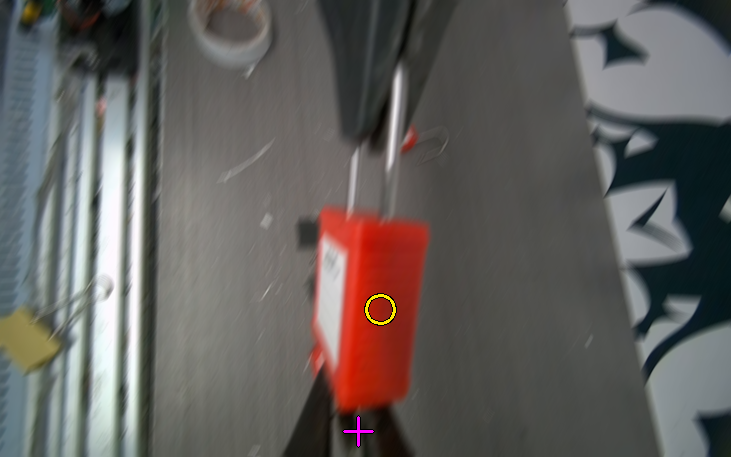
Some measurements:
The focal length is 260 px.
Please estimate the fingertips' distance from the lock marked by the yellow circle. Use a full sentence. Distance from the claw tips to the lock marked by the yellow circle is estimated at 4.7 cm.
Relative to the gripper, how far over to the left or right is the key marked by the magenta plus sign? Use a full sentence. To line the gripper up with the key marked by the magenta plus sign, it needs to move 0.3 cm right.
